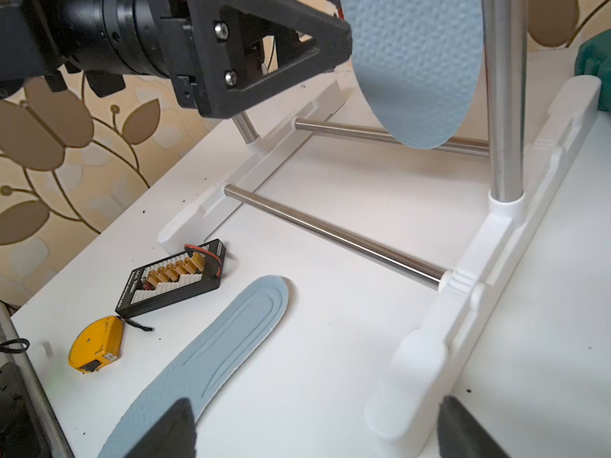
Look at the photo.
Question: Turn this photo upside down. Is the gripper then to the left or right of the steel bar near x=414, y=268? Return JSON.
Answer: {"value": "right"}

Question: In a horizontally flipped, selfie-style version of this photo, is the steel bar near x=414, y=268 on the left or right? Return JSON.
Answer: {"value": "left"}

